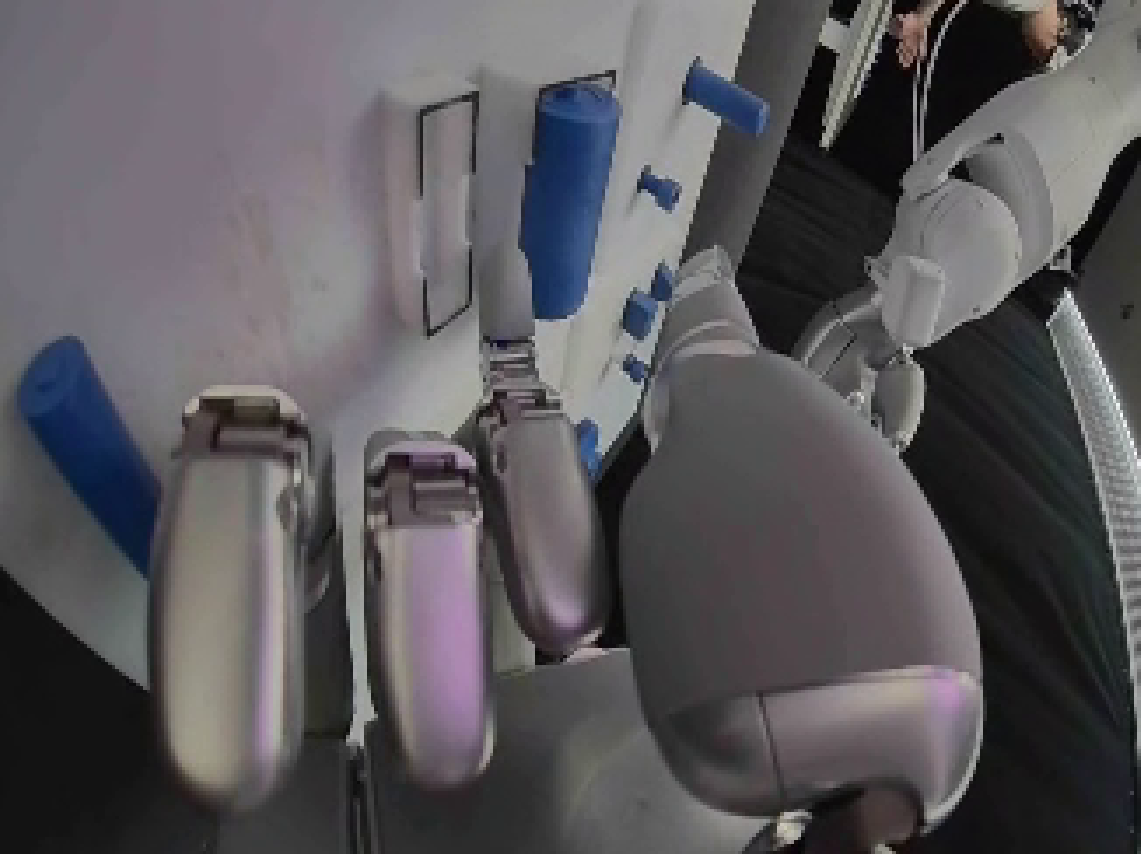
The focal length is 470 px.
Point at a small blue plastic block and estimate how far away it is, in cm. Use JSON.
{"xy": [568, 197], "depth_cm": 12.6}
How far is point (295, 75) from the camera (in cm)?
7.0
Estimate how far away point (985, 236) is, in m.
0.24
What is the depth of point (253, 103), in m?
0.07
